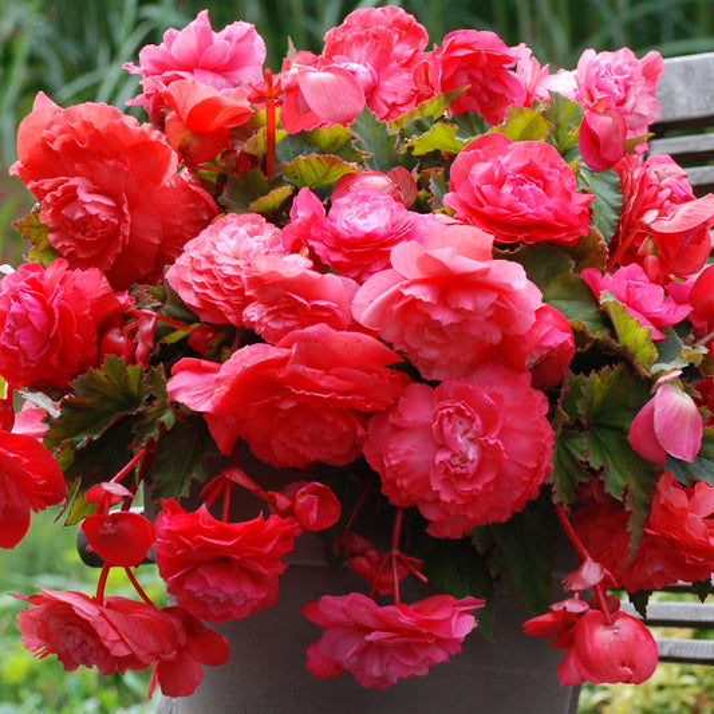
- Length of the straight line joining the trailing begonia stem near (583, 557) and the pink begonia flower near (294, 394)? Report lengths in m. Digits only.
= 0.156
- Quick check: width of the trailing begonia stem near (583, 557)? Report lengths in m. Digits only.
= 0.005
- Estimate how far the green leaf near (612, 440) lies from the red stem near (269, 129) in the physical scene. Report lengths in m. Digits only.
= 0.219
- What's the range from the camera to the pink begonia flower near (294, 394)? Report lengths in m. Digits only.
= 0.632
